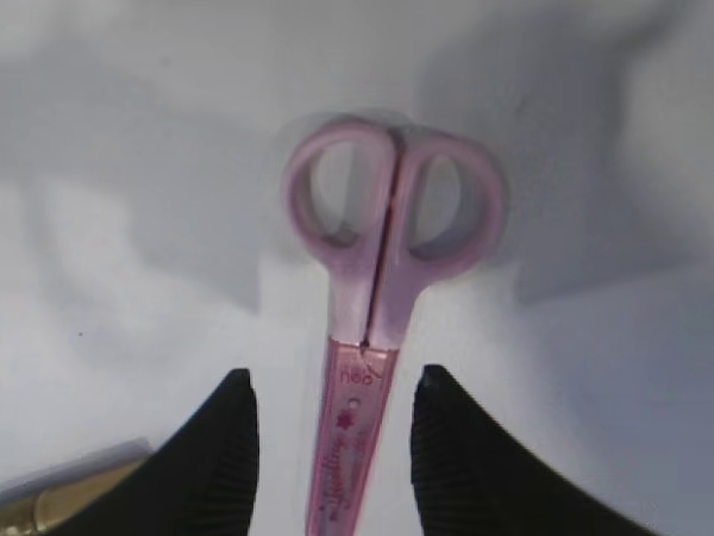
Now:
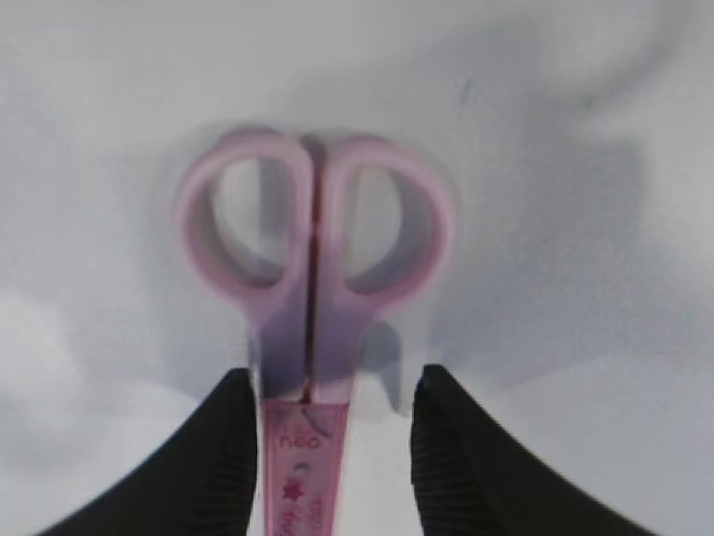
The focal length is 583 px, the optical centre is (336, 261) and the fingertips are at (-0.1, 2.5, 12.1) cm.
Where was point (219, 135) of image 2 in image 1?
[323, 122]
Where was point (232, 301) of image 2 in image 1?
[319, 257]
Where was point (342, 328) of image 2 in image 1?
[401, 288]
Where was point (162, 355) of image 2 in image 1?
[256, 288]
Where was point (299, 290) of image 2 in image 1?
[371, 252]
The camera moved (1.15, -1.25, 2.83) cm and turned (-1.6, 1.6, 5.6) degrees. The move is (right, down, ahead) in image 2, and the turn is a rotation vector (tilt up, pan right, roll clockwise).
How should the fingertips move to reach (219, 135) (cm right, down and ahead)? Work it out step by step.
Match in image 1: (323, 122)
Lens distortion: small
With the camera's turn undone = (323, 122) rotated by (1.6, -1.6, -5.6) degrees = (292, 107)
Parallax in x = 292 − 219 = 73 px
Pixels from centre = 292 − 336 = -44 px
Depth = (focal length × move right − pixels from centre × move ahead) ÷ parallax = (583 × 1.15 − (-44) × 2.83) ÷ 73 = (670.45 − (-124.52)) ÷ 73 = 794.97 ÷ 73 = 10.9 cm
Right of the camera = (x − centre x) × depth ÷ focal length = (219 − 336) × 10.9 ÷ 583 = -2.2 cm
Down from the camera = (y − centre y) × depth ÷ focal length = (135 − 261) × 10.9 ÷ 583 = -2.4 cm
Offset = (right, down, depth) − fingertips = (-2.2, -2.4, 10.9) − (-0.1, 2.5, 12.1) = (-2.1, -4.9, -1.2) cm
Is that point where the fingertips would close? no
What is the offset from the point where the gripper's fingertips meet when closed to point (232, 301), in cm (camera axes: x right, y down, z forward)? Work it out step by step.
Match in image 1: (319, 257)
Lens distortion: small
With the camera's turn undone = (319, 257) rotated by (1.6, -1.6, -5.6) degrees = (302, 243)
Parallax in x = 302 − 232 = 70 px
Pixels from centre = 302 − 336 = -34 px
Depth = (focal length × move right − pixels from centre × move ahead) ÷ parallax = (583 × 1.15 − (-34) × 2.83) ÷ 70 = (670.45 − (-96.22)) ÷ 70 = 766.67 ÷ 70 = 11.0 cm
Right of the camera = (x − centre x) × depth ÷ focal length = (232 − 336) × 11.0 ÷ 583 = -2.0 cm
Down from the camera = (y − centre y) × depth ÷ focal length = (301 − 261) × 11.0 ÷ 583 = 0.8 cm
Offset = (right, down, depth) − fingertips = (-2.0, 0.8, 11.0) − (-0.1, 2.5, 12.1) = (-1.9, -1.7, -1.1) cm
Is that point where the fingertips would close? no
